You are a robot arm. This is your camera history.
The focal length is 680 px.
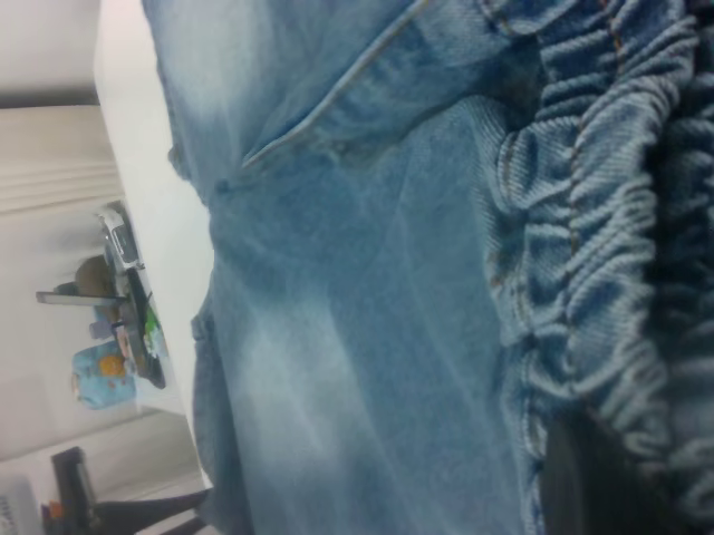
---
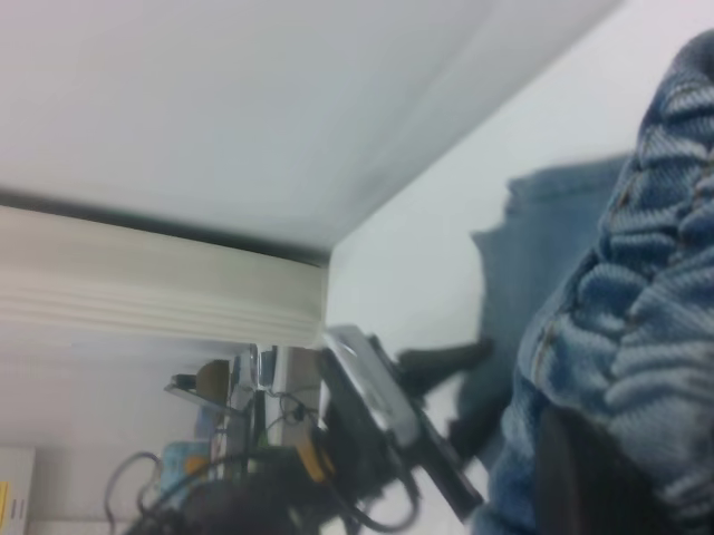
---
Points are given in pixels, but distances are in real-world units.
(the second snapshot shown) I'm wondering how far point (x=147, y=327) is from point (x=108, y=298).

0.07 m

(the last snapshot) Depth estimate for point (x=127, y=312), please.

I'd estimate 0.99 m.

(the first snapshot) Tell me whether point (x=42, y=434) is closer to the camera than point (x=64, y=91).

no

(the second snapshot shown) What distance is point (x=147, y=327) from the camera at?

Approximately 0.99 m.

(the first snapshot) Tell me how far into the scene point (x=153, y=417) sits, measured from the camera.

That's 2.33 m.

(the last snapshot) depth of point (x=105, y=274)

It's 0.98 m away.

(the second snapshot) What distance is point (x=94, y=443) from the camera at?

I'd say 2.28 m.

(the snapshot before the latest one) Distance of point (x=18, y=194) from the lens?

About 0.92 m.

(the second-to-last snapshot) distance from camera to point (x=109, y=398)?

Roughly 2.18 m from the viewpoint.

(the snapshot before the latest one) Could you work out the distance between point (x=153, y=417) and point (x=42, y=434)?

0.34 m or so.

